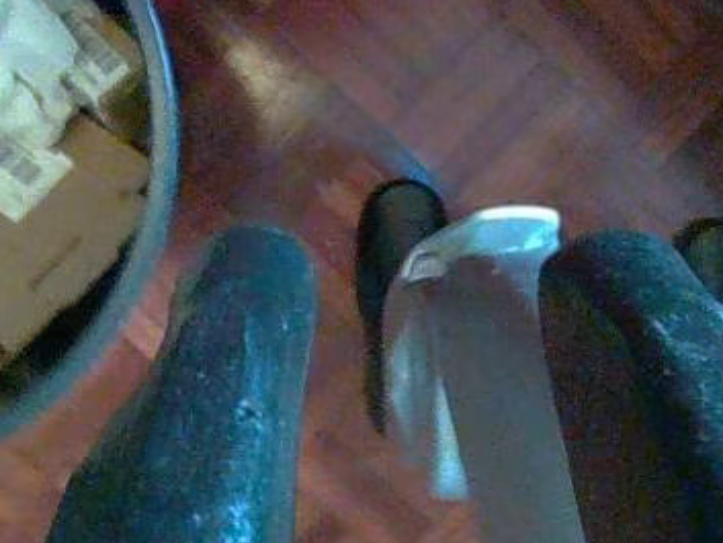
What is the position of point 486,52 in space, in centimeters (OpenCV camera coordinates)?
(9.3, -16.5, 60.8)

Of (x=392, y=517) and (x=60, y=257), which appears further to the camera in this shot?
(x=392, y=517)

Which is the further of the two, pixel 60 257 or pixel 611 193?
pixel 611 193

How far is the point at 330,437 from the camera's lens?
2.139 ft

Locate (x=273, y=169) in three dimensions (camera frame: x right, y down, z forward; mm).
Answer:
(-68, -78, 622)

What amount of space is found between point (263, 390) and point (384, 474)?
0.607 meters

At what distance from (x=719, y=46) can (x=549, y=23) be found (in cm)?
13.2

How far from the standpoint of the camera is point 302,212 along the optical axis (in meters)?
0.630

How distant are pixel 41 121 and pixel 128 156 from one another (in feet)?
0.170

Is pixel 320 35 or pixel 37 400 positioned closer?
pixel 37 400

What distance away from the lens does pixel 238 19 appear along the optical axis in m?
0.597

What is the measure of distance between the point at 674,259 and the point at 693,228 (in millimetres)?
585

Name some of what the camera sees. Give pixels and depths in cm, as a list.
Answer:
- brown parquet wood floor [566, 66]: 61.2 cm

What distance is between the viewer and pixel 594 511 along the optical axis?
0.287 ft

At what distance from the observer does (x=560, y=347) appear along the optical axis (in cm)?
10.0

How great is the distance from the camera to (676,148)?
2.045 ft

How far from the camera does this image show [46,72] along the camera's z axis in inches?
17.40

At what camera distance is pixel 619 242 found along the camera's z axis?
94 mm
